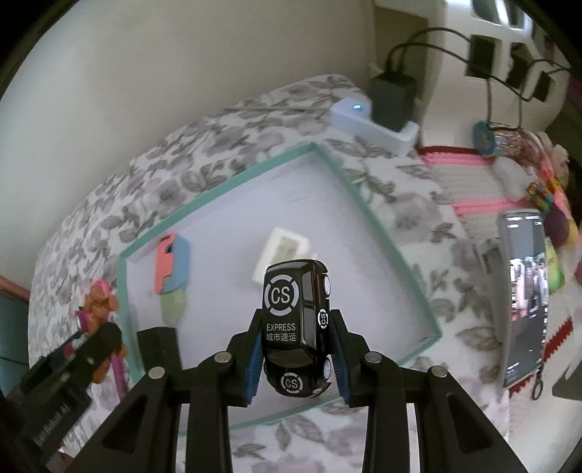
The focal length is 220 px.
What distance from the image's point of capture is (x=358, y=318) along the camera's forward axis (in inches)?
7.08

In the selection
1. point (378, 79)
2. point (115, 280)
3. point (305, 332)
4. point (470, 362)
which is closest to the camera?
point (305, 332)

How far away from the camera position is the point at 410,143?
22.0 cm

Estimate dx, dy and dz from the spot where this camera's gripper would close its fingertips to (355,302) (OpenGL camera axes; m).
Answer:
(0.051, -0.003, -0.056)

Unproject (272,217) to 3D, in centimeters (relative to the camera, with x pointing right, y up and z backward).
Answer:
(-2.3, 4.0, -23.1)

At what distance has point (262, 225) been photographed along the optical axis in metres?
0.23

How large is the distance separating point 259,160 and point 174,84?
306 mm

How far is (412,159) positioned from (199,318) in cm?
30.4

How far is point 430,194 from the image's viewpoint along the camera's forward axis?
20.8 centimetres

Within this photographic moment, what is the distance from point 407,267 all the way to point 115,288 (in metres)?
0.37

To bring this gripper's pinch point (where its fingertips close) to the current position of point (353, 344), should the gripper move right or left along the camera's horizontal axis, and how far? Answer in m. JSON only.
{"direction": "right", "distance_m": 0.023}

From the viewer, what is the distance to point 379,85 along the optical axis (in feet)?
0.56

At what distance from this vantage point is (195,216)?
245mm

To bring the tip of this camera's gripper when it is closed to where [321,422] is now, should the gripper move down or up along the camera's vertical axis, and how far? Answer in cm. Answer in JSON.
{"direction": "down", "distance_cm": 10.7}

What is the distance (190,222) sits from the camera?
0.25 metres

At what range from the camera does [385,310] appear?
0.18m

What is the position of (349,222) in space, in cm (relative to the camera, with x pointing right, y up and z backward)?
(5.4, 3.3, -21.3)

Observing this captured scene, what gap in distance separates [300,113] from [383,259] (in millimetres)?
259

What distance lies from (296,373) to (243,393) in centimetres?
3.3

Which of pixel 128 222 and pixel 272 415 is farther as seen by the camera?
pixel 128 222

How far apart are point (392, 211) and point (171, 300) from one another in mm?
246

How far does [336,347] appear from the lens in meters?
0.09

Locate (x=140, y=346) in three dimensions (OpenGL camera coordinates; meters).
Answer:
(-0.161, -0.094, -0.179)

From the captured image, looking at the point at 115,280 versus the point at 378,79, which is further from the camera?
the point at 115,280

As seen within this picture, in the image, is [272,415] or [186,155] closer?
[272,415]

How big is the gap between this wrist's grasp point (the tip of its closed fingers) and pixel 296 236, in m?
0.08

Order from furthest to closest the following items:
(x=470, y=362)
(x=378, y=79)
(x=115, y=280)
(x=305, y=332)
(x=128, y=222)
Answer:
(x=128, y=222)
(x=115, y=280)
(x=378, y=79)
(x=470, y=362)
(x=305, y=332)
